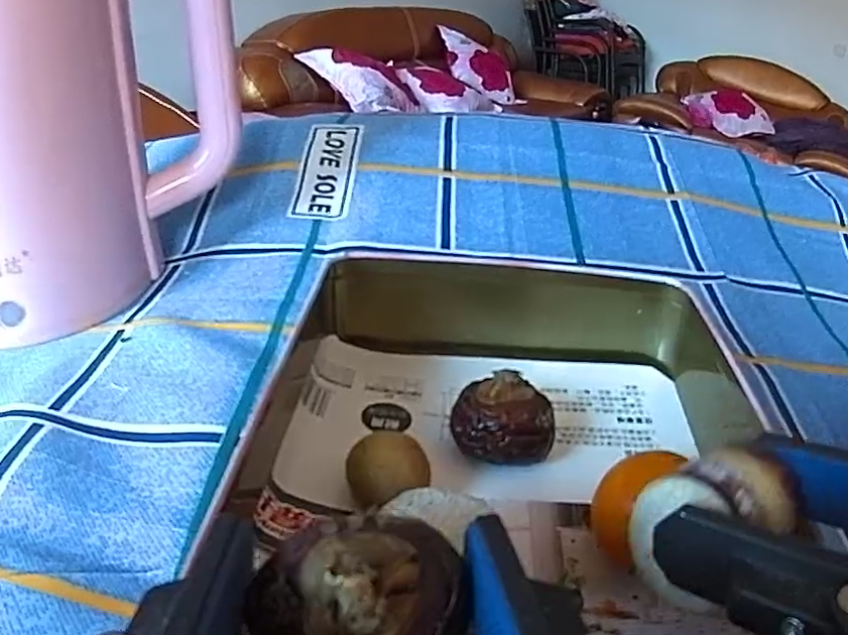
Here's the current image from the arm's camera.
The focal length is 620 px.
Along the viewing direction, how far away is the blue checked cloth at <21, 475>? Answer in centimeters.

19.1 centimeters

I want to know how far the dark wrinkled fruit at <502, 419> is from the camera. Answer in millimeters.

196 millimeters

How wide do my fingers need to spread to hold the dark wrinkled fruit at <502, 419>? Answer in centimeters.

3.6 centimeters

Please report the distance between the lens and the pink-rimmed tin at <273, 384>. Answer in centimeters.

17.0 centimeters

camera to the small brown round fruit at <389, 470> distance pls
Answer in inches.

7.0 inches

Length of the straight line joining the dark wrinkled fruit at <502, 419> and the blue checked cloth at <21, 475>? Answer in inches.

6.5 inches

